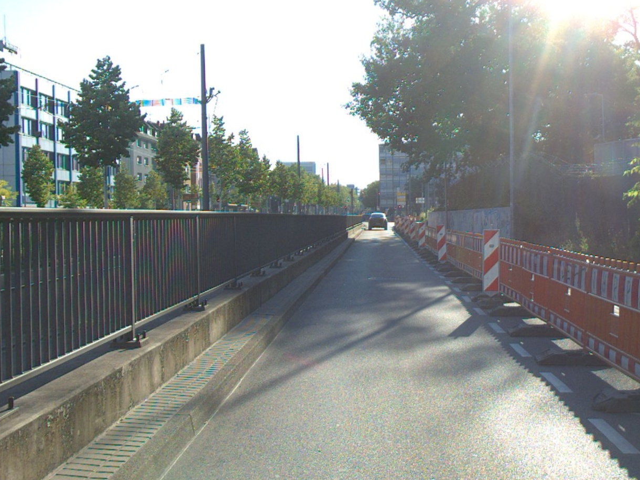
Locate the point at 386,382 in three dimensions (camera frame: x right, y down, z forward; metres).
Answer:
(0.63, 1.28, 7.98)

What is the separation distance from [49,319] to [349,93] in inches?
2428

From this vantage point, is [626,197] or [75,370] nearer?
[75,370]

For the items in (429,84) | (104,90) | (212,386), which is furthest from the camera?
(429,84)

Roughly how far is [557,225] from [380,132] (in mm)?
36079

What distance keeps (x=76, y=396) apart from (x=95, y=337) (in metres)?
0.88

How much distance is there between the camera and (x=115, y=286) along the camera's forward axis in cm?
637

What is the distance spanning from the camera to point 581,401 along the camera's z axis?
7052 mm

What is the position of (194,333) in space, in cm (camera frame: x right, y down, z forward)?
(-117, 83, 808)

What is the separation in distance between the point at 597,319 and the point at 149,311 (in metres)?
4.58

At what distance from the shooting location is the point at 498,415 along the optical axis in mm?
6652

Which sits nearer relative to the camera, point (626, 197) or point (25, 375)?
point (25, 375)

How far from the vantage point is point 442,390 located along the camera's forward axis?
7.61m

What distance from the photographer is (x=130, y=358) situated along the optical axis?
6201mm

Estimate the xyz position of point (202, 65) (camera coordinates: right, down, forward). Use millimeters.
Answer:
(-6058, -8598, 44118)

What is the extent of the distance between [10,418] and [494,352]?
6505 mm

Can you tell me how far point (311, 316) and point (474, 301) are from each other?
3456mm

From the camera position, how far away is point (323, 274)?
68.5 feet

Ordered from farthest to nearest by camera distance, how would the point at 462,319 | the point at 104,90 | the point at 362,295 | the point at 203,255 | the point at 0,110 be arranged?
the point at 104,90 > the point at 0,110 > the point at 362,295 > the point at 462,319 > the point at 203,255

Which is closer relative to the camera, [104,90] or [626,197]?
[626,197]

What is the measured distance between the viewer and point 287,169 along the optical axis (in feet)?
256

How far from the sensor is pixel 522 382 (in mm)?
7868

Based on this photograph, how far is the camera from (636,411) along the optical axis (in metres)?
6.68
